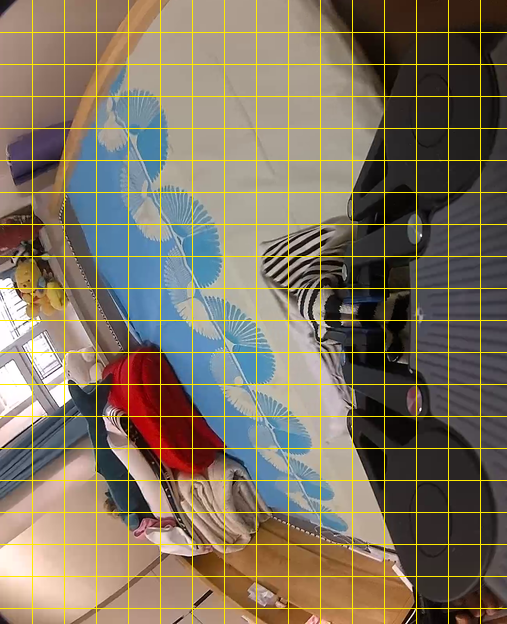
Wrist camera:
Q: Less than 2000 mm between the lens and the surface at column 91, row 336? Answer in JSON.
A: {"estimate": true}
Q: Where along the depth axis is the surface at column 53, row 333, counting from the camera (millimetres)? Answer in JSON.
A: {"estimate_mm": 1778}
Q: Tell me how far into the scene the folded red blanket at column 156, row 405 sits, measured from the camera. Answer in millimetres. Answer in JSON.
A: {"estimate_mm": 1022}
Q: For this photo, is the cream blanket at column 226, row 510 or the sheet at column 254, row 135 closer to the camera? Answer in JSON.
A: {"estimate": "sheet"}
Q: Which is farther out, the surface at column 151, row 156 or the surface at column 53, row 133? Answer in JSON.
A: {"estimate": "surface at column 53, row 133"}
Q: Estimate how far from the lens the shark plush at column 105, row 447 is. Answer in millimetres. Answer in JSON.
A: {"estimate_mm": 1050}
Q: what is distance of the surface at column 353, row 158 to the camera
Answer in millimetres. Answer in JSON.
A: {"estimate_mm": 340}
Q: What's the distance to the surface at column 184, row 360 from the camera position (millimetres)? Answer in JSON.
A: {"estimate_mm": 1007}
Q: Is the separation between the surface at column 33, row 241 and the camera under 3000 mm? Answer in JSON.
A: {"estimate": true}
